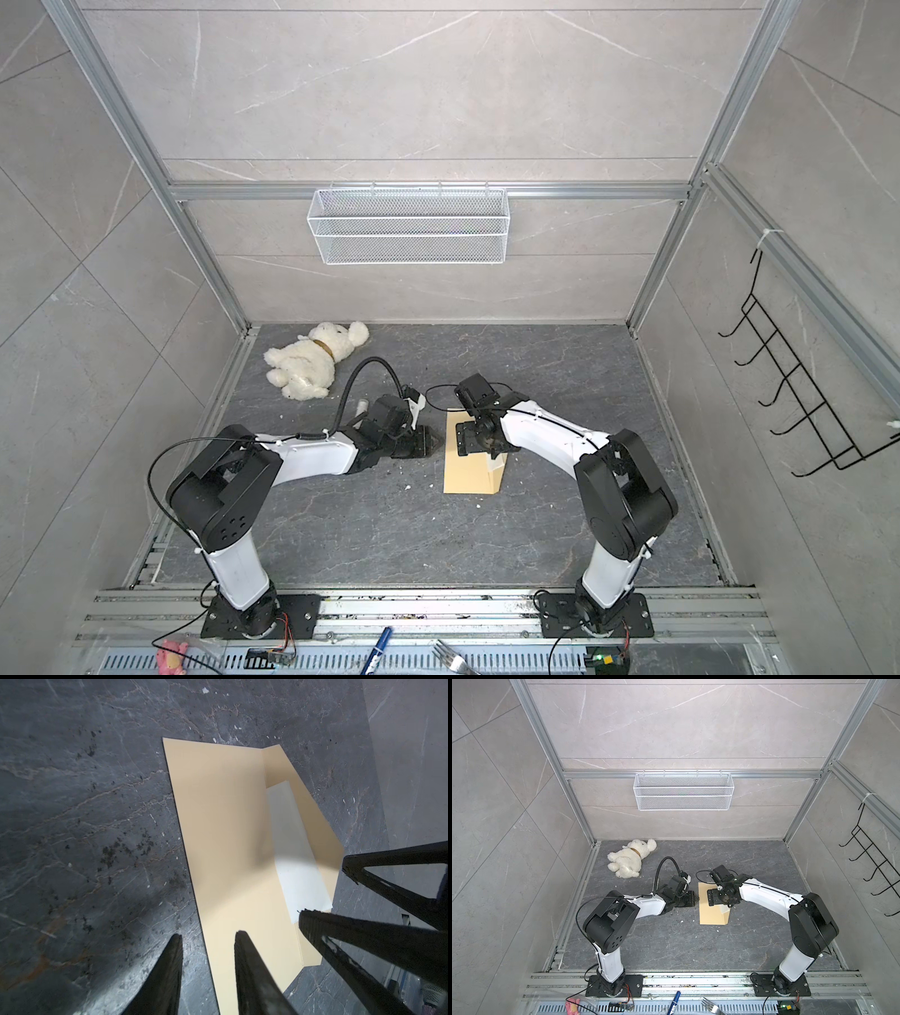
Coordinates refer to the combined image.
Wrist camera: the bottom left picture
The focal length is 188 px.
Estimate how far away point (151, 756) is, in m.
0.12
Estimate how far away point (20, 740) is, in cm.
8.8
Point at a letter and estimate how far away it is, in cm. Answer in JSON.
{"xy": [290, 841], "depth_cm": 18.8}
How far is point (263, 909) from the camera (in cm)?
17.3
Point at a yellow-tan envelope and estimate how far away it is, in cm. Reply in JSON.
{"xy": [217, 824], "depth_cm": 15.1}
